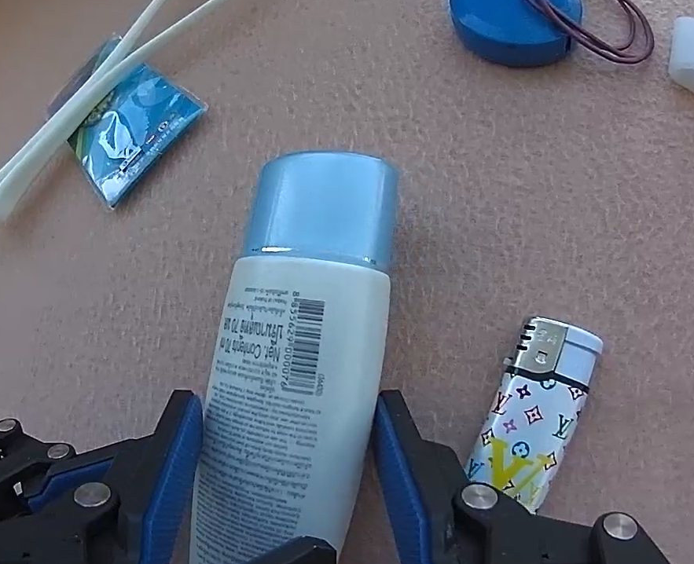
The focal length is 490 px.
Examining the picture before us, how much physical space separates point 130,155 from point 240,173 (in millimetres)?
56

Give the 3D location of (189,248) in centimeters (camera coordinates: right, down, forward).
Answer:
(-5.7, -1.2, 16.8)

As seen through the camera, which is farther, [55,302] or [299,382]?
[55,302]

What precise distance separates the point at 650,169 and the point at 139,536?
0.164 metres

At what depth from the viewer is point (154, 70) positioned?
8.15 inches

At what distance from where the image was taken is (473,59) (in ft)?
0.518

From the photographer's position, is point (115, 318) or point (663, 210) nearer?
point (663, 210)

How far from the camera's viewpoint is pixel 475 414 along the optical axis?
125 millimetres

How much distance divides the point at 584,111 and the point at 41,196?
242mm

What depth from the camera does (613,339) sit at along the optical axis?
0.120m

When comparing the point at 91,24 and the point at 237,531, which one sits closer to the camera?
the point at 237,531

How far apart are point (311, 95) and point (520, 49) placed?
79 millimetres

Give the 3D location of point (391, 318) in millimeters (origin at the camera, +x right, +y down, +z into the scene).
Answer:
(13, 11, 140)

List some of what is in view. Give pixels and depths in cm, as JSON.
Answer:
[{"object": "blue sachet", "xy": [137, 134], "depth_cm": 18.8}, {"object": "pale blue cap", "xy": [322, 208], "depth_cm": 12.3}, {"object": "round blue lid", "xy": [506, 12], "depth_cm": 14.5}, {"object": "pink felt mat", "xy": [557, 205], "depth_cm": 13.5}, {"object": "patterned lighter", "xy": [526, 433], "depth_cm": 11.0}]

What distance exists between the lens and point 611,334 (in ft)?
0.394

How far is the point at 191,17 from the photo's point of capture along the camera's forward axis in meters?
0.190

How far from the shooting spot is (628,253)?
125 mm

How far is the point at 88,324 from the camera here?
17.2 centimetres
